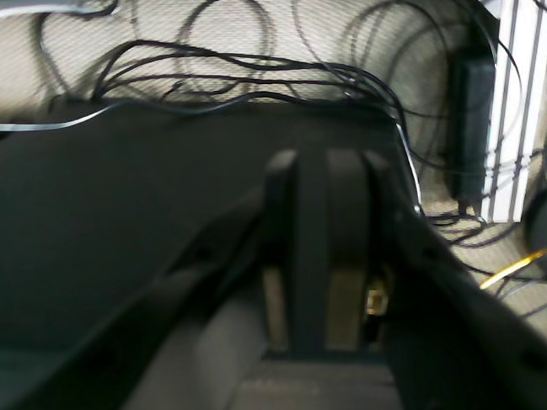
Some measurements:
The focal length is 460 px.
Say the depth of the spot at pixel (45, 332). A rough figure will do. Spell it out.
Twenty-eight centimetres
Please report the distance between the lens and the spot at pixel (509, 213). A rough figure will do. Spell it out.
Sixty-eight centimetres
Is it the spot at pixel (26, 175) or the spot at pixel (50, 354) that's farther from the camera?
The spot at pixel (26, 175)
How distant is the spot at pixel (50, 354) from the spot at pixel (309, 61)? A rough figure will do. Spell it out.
Fifty-one centimetres
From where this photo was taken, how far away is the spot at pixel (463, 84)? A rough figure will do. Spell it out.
Fifty-eight centimetres
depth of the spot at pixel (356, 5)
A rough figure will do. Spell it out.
Sixty centimetres
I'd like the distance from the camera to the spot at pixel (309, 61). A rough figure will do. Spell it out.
Sixty-five centimetres
